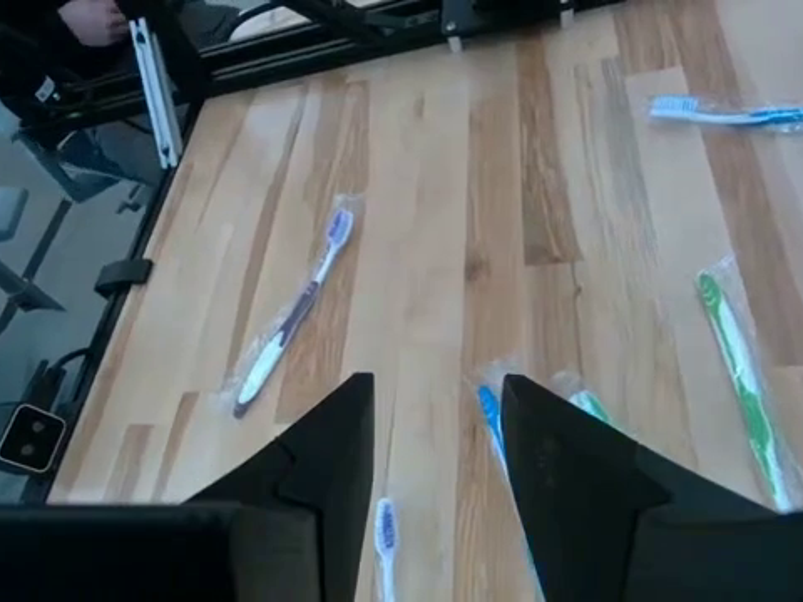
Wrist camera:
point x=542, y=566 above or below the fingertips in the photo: below
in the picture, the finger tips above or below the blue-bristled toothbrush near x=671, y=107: below
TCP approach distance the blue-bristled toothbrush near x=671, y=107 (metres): 0.35
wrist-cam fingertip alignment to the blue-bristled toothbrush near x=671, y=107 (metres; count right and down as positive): [0.21, -0.05]
